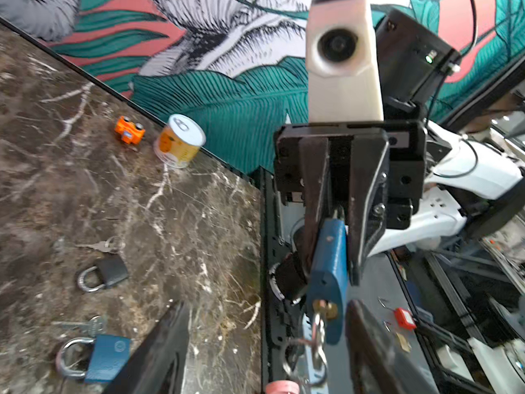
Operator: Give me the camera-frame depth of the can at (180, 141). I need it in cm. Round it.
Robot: 49 centimeters.
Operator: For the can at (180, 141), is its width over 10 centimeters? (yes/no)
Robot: No.
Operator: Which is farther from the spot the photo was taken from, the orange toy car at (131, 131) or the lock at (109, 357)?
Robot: The orange toy car.
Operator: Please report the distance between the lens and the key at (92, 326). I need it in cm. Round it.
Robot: 29 centimeters.
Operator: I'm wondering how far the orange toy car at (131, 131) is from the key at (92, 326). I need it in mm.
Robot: 284 millimeters.
